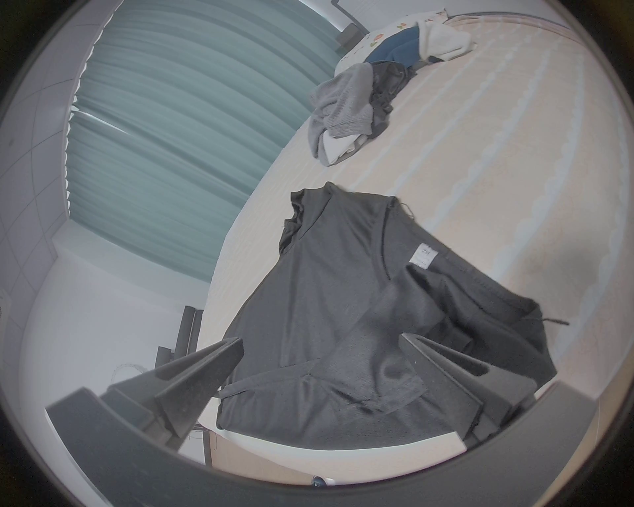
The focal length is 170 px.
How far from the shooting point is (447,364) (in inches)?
2.03

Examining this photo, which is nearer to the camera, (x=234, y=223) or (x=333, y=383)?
(x=333, y=383)

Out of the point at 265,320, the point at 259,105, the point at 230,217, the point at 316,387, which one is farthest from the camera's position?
the point at 230,217

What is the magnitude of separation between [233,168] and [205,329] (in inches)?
53.19

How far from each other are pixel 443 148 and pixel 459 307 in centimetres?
19.1

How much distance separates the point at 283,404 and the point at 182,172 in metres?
1.921

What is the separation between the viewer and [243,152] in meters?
1.313

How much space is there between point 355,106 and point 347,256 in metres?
0.280

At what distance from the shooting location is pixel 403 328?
0.118 metres

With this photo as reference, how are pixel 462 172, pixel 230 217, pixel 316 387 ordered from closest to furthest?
pixel 462 172
pixel 316 387
pixel 230 217

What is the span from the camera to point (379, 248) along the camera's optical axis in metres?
0.190

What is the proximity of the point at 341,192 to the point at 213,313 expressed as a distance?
0.872 m

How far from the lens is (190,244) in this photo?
188.0 cm

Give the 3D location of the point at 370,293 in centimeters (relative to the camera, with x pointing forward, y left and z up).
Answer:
(17.9, -5.9, -4.3)

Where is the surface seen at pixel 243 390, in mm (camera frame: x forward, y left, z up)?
(284, 153, -286)

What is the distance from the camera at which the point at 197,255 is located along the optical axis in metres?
2.026

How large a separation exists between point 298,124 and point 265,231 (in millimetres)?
1201

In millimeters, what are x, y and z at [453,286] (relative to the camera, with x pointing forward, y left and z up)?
(108, -105, -25)

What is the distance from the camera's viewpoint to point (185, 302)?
6.640 feet

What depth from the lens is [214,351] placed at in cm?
6.9

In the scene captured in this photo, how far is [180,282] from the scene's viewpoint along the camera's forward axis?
210.6 cm

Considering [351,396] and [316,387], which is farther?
[316,387]
